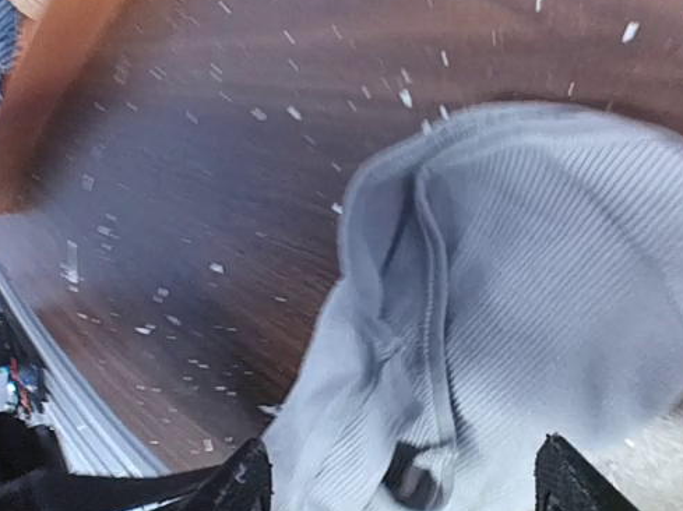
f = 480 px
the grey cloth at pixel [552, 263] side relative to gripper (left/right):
right
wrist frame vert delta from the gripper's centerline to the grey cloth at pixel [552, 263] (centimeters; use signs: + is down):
-2.6
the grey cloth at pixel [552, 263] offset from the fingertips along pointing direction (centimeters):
4.2
